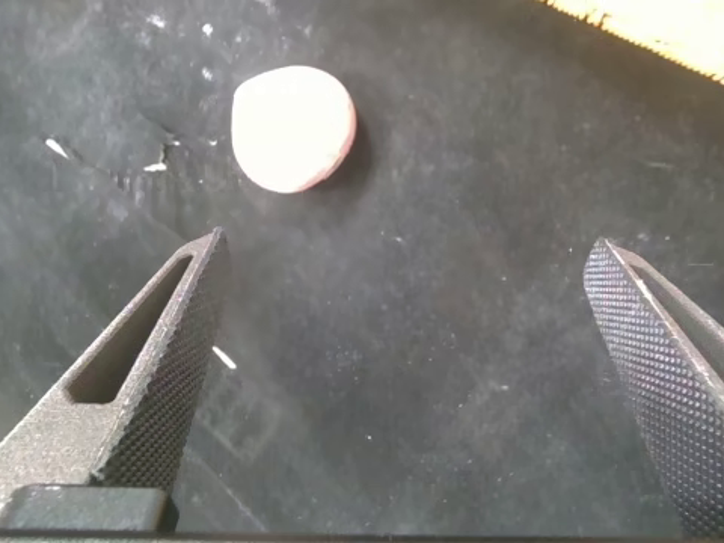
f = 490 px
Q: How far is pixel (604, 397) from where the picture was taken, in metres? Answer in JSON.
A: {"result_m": 0.230}
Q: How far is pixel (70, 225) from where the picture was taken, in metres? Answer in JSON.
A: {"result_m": 0.362}
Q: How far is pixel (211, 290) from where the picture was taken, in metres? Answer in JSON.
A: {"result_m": 0.119}
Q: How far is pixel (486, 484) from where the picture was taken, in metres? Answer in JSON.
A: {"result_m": 0.249}
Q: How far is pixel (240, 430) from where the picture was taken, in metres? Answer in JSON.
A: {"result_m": 0.304}
